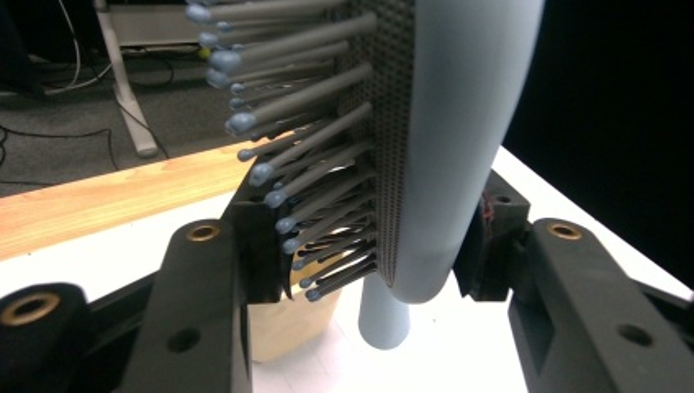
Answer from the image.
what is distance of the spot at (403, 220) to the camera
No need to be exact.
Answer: 8 centimeters
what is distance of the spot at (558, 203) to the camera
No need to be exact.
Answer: 50 centimeters
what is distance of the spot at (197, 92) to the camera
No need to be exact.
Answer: 169 centimeters
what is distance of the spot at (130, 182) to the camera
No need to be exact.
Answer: 40 centimeters
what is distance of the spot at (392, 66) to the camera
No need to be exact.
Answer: 6 centimeters
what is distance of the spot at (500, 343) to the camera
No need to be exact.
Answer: 34 centimeters
